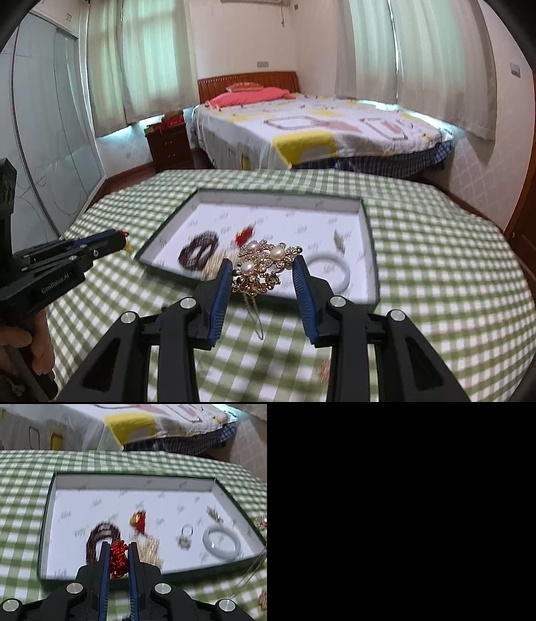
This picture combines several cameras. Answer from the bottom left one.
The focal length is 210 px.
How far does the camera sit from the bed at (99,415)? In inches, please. about 20.9 in
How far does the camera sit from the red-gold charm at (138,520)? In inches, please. about 12.2 in
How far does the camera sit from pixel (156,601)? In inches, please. about 2.9 in
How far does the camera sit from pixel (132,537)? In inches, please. about 11.6 in
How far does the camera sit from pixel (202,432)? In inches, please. about 40.3 in
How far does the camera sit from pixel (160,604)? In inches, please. about 2.9 in
